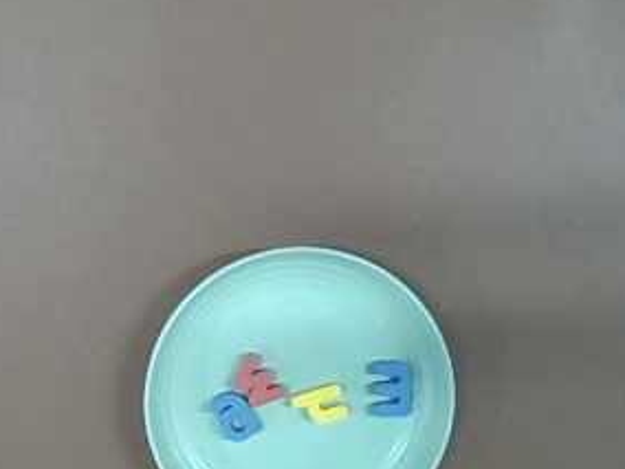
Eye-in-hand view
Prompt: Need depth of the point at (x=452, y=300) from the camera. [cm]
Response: 59.3 cm

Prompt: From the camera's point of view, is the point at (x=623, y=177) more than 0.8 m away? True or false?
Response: false

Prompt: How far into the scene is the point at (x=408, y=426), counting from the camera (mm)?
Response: 583 mm

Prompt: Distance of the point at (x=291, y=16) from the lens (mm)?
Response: 561 mm

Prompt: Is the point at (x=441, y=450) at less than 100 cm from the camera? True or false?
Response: true

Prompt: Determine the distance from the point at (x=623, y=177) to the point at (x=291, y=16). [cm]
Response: 24.7 cm

